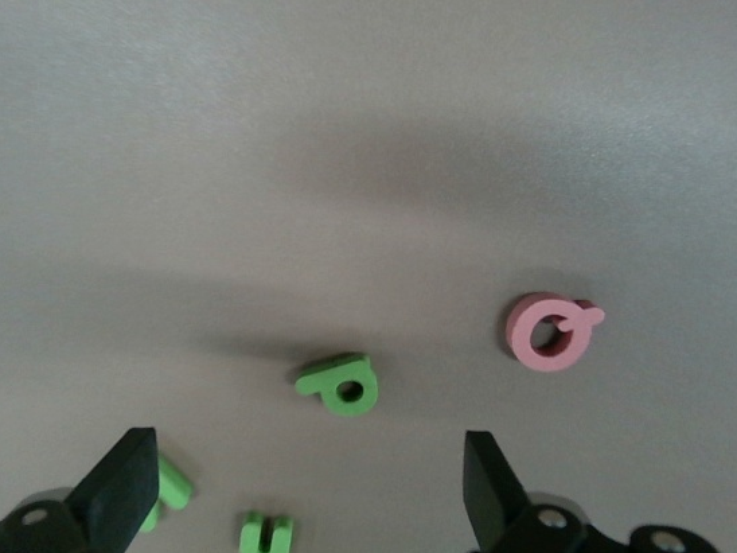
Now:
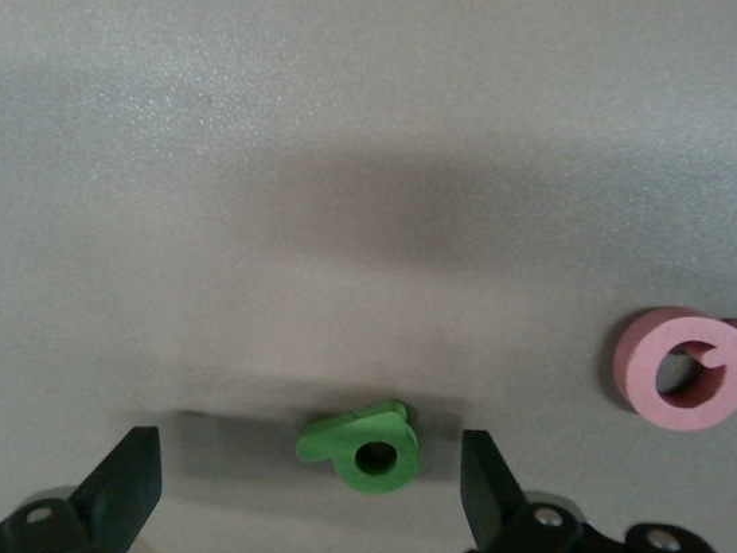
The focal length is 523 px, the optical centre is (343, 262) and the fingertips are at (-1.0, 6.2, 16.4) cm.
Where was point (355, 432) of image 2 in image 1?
[336, 374]
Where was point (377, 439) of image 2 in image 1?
[350, 379]
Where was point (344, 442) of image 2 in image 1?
[328, 380]
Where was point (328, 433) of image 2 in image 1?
[318, 375]
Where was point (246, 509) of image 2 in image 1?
[257, 424]
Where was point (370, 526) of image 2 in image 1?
[344, 439]
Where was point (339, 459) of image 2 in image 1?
[325, 392]
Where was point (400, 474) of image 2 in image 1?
[365, 402]
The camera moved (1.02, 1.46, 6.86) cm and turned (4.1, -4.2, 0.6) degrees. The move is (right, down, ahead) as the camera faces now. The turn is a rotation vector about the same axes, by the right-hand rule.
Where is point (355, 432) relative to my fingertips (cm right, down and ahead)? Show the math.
In image 1: (336, 374)
Lens distortion: small
Without the rotation = (336, 374) rotated by (-4.1, 4.2, -0.6) degrees = (376, 414)
Parallax in x = 376 - 355 = 21 px
Pixels from centre = 376 - 343 = 33 px
Depth = (focal length * move right - pixels from centre * move ahead) / parallax = (523 * 1.02 - 33 * 6.86) / 21 = (533.46 - 226.38) / 21 = 307.08 / 21 = 14.6 cm
Right of the camera = (x - centre x) * depth / focal length = (355 - 343) * 14.6 / 523 = 0.3 cm
Down from the camera = (y - centre y) * depth / focal length = (432 - 262) * 14.6 / 523 = 4.7 cm
Offset = (right, down, depth) - fingertips = (0.3, 4.7, 14.6) - (-1.0, 6.2, 16.4) = (1.3, -1.5, -1.8) cm
Between the fingers? maybe
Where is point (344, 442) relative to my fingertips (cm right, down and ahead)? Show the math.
In image 1: (328, 380)
Lens distortion: small
Without the rotation = (328, 380) rotated by (-4.1, 4.2, -0.6) degrees = (368, 420)
Parallax in x = 368 - 344 = 24 px
Pixels from centre = 368 - 343 = 25 px
Depth = (focal length * move right - pixels from centre * move ahead) / parallax = (523 * 1.02 - 25 * 6.86) / 24 = (533.46 - 171.5) / 24 = 361.96 / 24 = 15.1 cm
Right of the camera = (x - centre x) * depth / focal length = (344 - 343) * 15.1 / 523 = 0.0 cm
Down from the camera = (y - centre y) * depth / focal length = (442 - 262) * 15.1 / 523 = 5.2 cm
Offset = (right, down, depth) - fingertips = (0.0, 5.2, 15.1) - (-1.0, 6.2, 16.4) = (1.0, -1.0, -1.3) cm
Between the fingers? maybe
